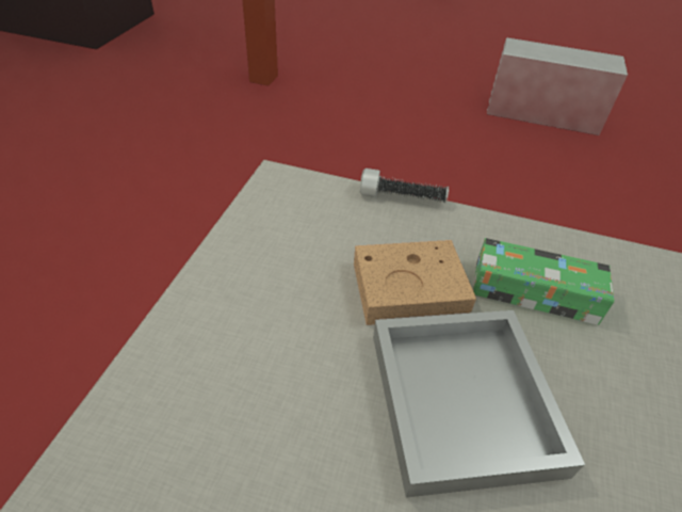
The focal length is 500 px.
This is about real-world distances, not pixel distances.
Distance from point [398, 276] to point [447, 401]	12.4 cm
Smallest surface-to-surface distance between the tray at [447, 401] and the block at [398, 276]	1.4 cm
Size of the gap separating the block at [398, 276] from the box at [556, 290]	1.1 cm
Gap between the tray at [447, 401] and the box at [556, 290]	3.0 cm
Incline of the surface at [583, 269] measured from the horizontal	0°
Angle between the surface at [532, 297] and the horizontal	90°
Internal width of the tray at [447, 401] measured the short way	10.6 cm
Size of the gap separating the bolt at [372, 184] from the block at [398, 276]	7.8 cm
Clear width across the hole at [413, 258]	1.4 cm
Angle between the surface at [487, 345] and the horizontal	0°
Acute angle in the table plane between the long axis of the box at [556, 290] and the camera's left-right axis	16°
